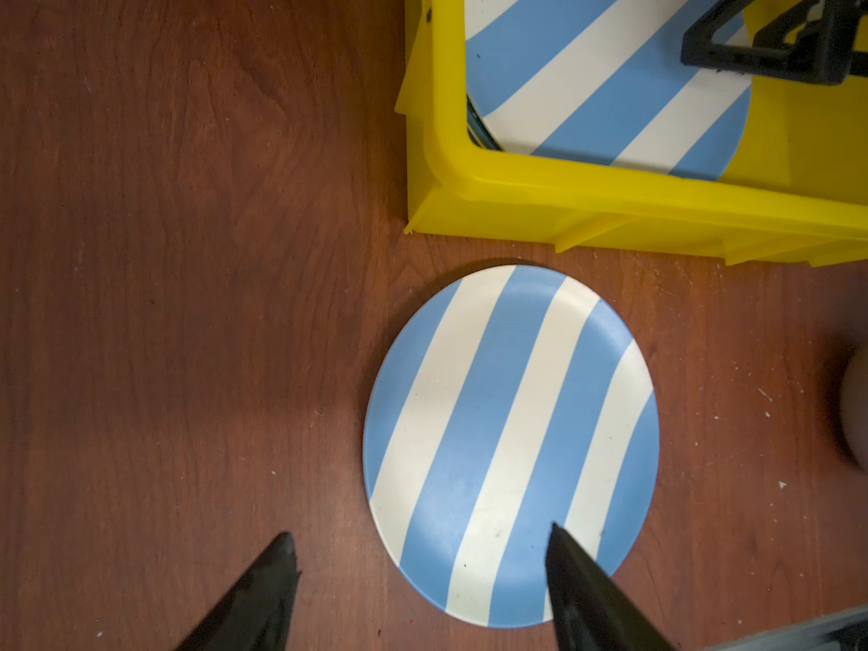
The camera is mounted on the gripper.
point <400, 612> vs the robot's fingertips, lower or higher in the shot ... lower
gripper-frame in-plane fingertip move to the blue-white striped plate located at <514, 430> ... right by 5.9 centimeters / down by 6.4 centimeters
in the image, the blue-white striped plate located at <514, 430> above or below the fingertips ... above
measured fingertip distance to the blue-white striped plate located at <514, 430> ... 14.8 centimeters
